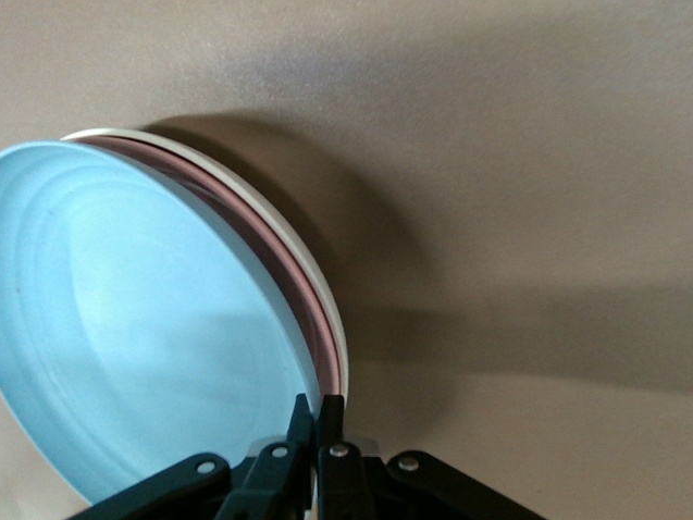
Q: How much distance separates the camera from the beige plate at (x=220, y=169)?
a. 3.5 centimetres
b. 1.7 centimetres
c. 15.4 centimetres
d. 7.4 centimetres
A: c.
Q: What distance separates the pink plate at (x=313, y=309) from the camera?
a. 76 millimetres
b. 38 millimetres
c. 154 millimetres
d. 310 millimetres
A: c.
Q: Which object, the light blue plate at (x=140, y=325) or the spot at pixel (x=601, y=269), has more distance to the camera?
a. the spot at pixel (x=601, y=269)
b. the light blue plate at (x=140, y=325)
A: b.
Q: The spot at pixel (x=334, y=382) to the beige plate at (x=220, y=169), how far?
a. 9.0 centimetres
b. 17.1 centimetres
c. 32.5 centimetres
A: a.
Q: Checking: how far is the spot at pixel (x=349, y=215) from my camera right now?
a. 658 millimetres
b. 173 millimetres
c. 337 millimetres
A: b.
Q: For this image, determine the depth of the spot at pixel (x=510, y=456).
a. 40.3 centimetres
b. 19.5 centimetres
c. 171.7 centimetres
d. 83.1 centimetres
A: b.
